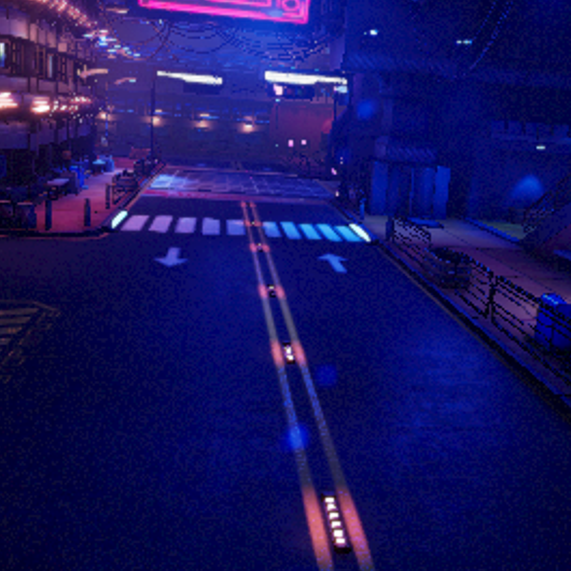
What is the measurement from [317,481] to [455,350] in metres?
6.94

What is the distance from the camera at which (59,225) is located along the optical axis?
26640 mm

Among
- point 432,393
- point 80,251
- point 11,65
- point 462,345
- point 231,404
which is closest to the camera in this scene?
point 231,404

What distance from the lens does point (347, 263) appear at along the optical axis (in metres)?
24.2

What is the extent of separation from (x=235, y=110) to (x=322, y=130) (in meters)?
9.68

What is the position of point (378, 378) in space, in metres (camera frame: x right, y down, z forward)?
(1.91, 1.83, 13.86)

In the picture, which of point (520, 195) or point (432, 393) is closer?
point (432, 393)

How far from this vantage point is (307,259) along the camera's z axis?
80.1 feet

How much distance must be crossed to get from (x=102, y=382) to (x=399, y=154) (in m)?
25.2

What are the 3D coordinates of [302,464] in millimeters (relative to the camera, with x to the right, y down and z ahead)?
(301, 2625, 10382)

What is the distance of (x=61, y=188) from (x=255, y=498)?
28725mm

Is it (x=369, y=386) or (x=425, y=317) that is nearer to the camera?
(x=369, y=386)

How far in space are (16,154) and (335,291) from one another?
60.6 feet

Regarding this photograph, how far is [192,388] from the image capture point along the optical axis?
12.9 m

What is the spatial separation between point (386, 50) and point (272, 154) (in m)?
43.1

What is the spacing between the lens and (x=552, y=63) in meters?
34.2

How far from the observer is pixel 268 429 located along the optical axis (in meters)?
11.4

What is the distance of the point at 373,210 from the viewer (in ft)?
114

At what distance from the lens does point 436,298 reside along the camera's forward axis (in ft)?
66.5

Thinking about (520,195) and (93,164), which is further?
(93,164)

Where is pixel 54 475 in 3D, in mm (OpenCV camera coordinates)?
(-3088, 2552, 9808)

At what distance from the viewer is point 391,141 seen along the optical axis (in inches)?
1366

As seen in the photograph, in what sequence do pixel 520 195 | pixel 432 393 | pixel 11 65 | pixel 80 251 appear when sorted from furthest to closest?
pixel 520 195 → pixel 11 65 → pixel 80 251 → pixel 432 393
